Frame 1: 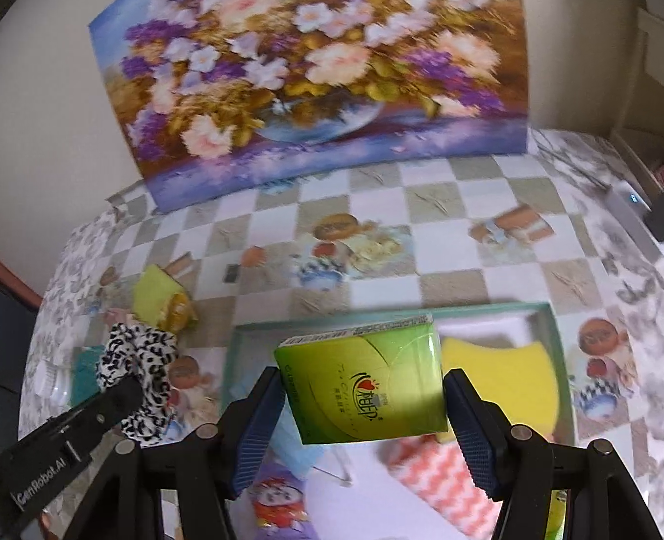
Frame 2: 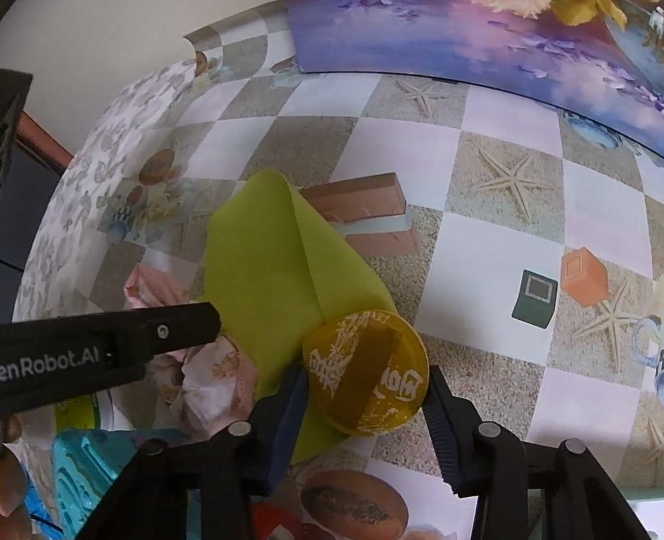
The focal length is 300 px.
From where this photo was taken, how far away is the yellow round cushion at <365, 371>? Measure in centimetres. 10.5
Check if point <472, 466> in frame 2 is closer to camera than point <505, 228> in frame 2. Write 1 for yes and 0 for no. 1
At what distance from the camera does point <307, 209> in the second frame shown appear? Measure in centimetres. 14.9
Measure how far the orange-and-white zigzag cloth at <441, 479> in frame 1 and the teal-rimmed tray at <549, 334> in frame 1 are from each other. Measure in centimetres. 15.0
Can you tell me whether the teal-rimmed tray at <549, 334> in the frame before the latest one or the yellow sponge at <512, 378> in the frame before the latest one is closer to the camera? yellow sponge
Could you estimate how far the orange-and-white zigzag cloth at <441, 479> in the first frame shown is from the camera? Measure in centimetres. 16.3
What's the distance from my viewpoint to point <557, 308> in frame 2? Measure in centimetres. 11.1
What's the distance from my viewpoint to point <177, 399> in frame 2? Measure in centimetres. 12.0
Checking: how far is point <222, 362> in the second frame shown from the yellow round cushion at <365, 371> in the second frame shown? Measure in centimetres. 6.3
